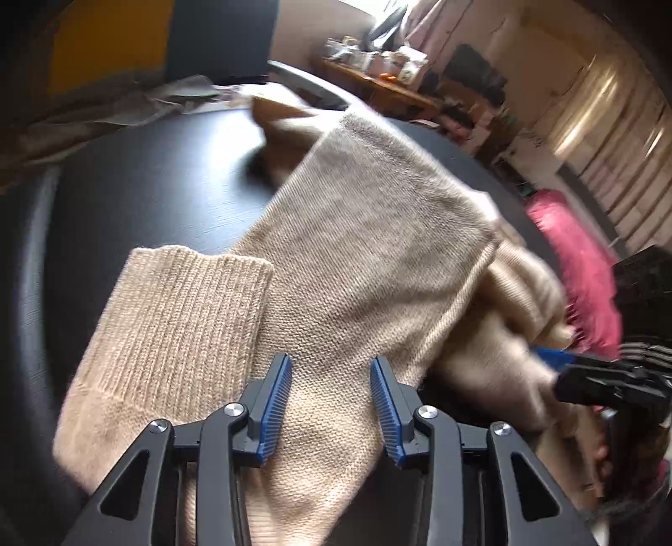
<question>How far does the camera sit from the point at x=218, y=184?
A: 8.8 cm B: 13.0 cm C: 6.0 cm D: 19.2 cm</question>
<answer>D</answer>
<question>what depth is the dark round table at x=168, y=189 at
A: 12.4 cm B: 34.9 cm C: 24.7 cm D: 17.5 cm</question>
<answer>D</answer>
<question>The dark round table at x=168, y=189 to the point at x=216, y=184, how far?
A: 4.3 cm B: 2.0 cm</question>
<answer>A</answer>
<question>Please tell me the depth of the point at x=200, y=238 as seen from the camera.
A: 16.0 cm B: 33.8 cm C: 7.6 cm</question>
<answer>A</answer>
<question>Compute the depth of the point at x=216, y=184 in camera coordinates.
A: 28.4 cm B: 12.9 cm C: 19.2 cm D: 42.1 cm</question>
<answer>C</answer>
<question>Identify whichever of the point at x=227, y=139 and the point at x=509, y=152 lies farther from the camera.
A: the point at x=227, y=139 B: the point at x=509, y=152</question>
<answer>B</answer>
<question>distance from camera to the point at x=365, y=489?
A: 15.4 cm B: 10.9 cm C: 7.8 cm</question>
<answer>B</answer>
